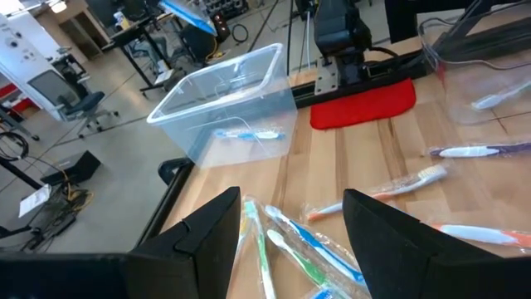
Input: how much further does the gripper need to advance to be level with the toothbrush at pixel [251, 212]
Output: 26.5 centimetres from the fingertips.
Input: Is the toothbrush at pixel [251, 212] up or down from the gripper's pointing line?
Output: Move the gripper down.
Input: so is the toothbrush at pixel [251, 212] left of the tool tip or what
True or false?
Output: true
